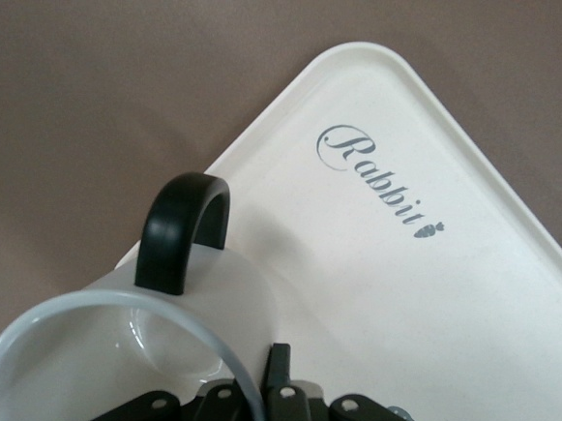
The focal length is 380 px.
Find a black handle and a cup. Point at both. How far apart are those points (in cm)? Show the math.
Black handle: at (189, 212), depth ~ 11.9 cm
Cup: at (103, 344), depth ~ 17.3 cm
Difference across the image ~ 7.9 cm
Depth difference = 17.3 - 11.9 = 5.4 cm
Straight-line distance = sqrt(difference across the image**2 + depth difference**2) = sqrt(7.9**2 + 5.4**2) = 9.6 cm
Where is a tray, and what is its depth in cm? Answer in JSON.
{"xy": [429, 300], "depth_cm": 22.4}
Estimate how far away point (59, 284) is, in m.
0.238
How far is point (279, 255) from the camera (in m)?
0.221
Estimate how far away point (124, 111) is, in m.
0.210
